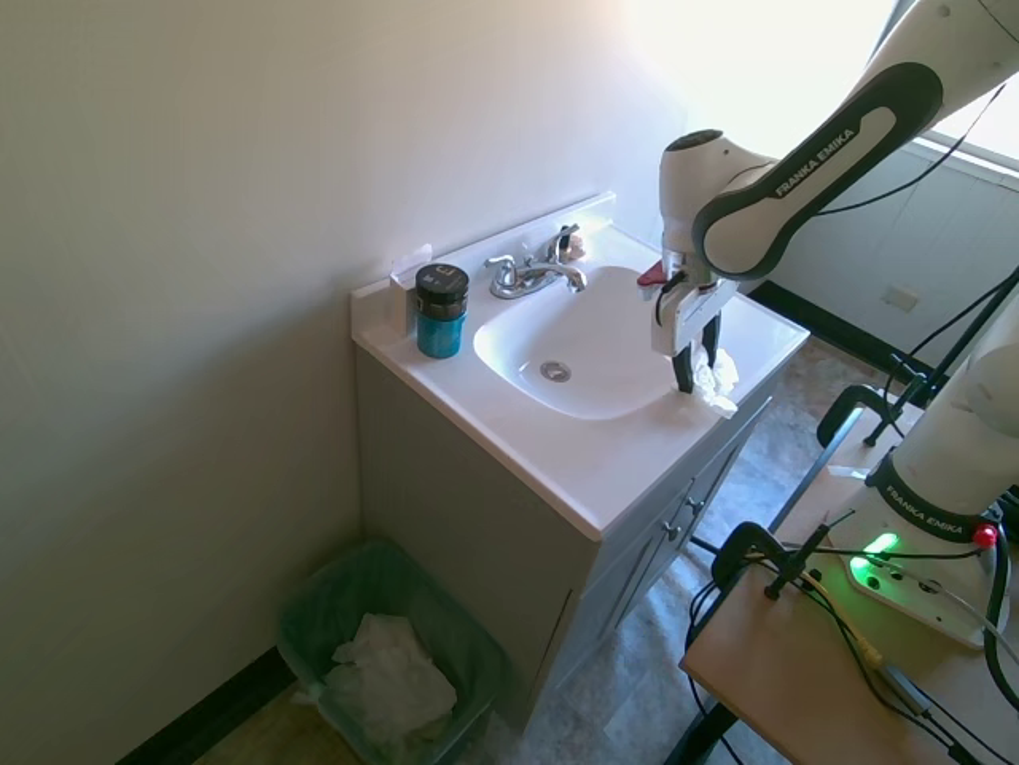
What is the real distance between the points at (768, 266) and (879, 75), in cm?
19.0
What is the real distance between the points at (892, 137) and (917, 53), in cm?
6.7
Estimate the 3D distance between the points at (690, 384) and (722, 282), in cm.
14.8
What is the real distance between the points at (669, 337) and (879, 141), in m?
0.312
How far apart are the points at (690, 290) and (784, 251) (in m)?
0.171
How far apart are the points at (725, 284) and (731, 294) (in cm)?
3.1
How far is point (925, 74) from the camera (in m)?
0.522
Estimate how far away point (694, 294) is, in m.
0.809
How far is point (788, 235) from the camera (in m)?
0.626
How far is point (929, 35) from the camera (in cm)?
52.4
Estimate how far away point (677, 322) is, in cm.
79.3
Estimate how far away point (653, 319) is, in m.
0.799
